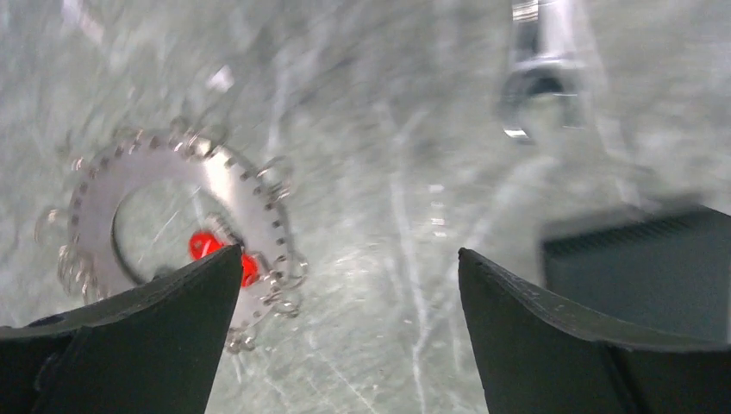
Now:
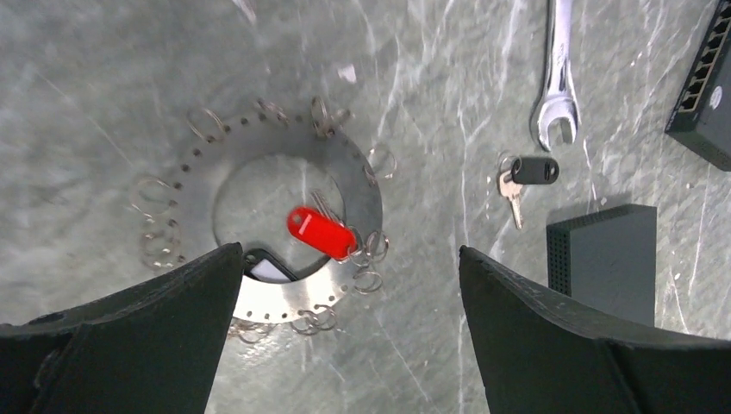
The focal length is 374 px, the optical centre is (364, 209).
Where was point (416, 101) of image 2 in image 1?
[315, 99]
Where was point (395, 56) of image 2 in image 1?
[276, 46]
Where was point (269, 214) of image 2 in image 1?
[170, 240]
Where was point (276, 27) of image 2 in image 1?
[128, 37]
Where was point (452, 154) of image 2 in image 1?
[376, 161]
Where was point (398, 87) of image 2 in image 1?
[287, 85]
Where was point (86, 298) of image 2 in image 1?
[38, 313]
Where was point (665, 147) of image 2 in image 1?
out of view
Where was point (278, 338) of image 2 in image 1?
hidden
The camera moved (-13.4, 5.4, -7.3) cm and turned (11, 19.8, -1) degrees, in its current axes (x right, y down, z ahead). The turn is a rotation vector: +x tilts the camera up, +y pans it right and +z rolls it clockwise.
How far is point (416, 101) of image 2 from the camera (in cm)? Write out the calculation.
Match in image 1: (315, 99)
Lens distortion: small
Without the rotation = (315, 99) rotated by (-11, -19.8, 1) degrees = (177, 165)
Shift in x = 177 − 416 = -239 px
Pixels from centre = 177 − 364 = -187 px
Depth = (focal length × move right − pixels from centre × move ahead) ÷ shift = (374 × (-13.4) − (-187) × (-7.3)) ÷ (-239) = (-5011.6 − 1365.1) ÷ (-239) = -6376.7 ÷ (-239) = 26.7 cm
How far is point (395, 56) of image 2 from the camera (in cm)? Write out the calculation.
Match in image 1: (276, 46)
Lens distortion: small
Without the rotation = (276, 46) rotated by (-11, -19.8, 1) degrees = (135, 106)
Shift in x = 135 − 395 = -260 px
Pixels from centre = 135 − 364 = -229 px
Depth = (focal length × move right − pixels from centre × move ahead) ÷ shift = (374 × (-13.4) − (-229) × (-7.3)) ÷ (-260) = (-5011.6 − 1671.7) ÷ (-260) = -6683.3 ÷ (-260) = 25.7 cm
